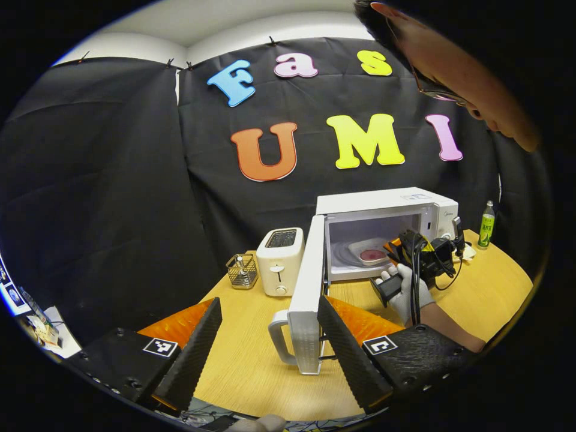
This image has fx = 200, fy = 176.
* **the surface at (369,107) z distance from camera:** 68.7 centimetres
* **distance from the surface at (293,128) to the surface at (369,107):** 38.0 centimetres
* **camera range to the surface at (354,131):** 72.7 centimetres
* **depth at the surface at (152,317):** 59.3 centimetres
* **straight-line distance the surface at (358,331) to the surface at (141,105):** 103.1 centimetres
